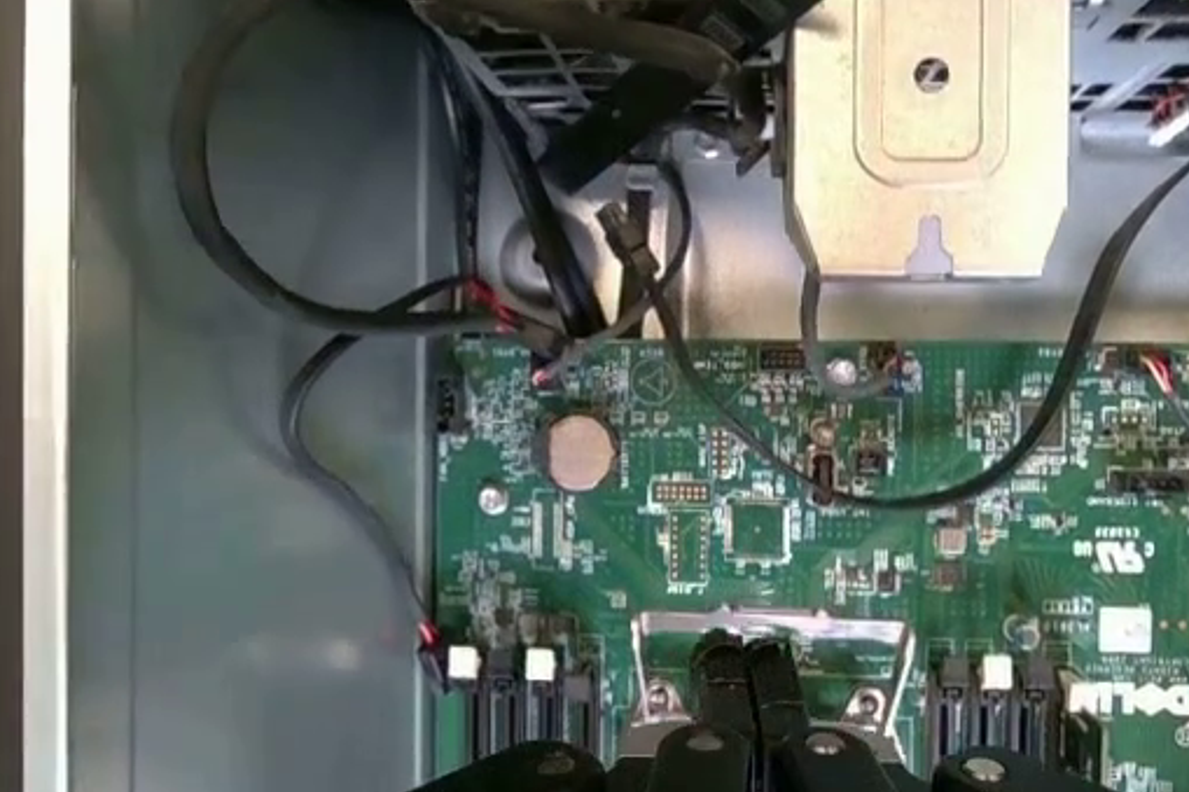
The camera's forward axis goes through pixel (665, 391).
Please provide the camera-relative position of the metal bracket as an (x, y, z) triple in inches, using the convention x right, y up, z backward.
[1.8, 2.2, -6.5]
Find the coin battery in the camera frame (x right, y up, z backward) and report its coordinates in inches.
[-0.9, -0.6, -9.7]
